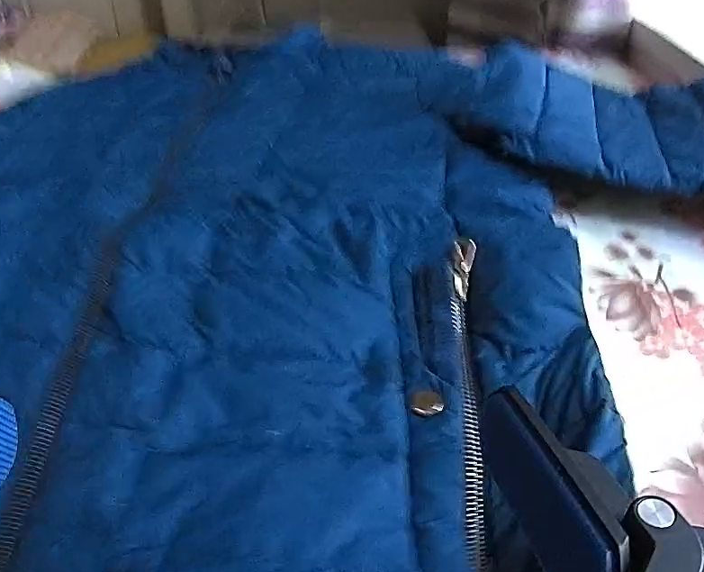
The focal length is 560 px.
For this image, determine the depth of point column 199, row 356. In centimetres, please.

around 23.4 centimetres

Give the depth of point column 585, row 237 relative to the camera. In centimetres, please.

around 35.6 centimetres

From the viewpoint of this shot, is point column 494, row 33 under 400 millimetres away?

no

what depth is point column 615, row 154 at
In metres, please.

around 0.342 metres

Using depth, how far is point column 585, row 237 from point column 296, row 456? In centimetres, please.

around 25.6 centimetres

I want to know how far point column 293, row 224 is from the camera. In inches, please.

around 11.9 inches

